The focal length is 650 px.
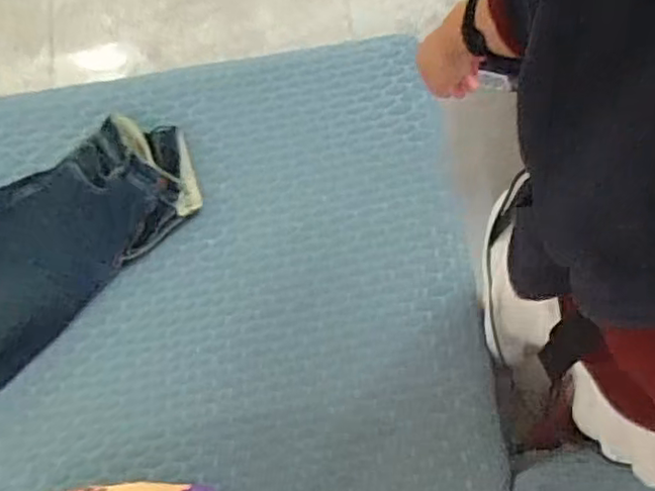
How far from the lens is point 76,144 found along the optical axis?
1.159 metres

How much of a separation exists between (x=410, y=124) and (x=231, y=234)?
35.1 centimetres

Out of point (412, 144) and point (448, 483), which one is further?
point (412, 144)

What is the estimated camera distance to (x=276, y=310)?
1030mm

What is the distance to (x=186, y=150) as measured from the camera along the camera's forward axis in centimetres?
111.7

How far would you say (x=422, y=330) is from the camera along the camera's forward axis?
3.251ft

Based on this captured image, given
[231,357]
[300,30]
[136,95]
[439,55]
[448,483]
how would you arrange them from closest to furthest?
1. [439,55]
2. [448,483]
3. [231,357]
4. [136,95]
5. [300,30]

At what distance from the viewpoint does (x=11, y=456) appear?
104.6cm

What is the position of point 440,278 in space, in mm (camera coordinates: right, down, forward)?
(179, 52, 1007)

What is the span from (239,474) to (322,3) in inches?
45.84

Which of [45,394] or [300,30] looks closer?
[45,394]

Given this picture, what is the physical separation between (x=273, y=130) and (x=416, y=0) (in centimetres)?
71.7

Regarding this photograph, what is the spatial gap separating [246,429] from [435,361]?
300mm

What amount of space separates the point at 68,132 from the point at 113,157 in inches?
5.76

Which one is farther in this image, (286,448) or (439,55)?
(286,448)

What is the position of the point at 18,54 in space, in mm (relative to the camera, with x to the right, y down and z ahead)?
(-799, -502, 1782)

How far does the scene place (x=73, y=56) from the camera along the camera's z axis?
5.866 ft

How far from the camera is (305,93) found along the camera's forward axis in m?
1.131

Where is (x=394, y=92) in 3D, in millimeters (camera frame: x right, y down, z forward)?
(118, -264, 1107)

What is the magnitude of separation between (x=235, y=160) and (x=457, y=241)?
1.316 ft

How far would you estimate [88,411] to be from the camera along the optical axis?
1.030 m

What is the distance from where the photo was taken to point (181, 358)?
3.393 feet

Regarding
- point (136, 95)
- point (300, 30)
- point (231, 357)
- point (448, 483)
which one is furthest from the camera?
point (300, 30)
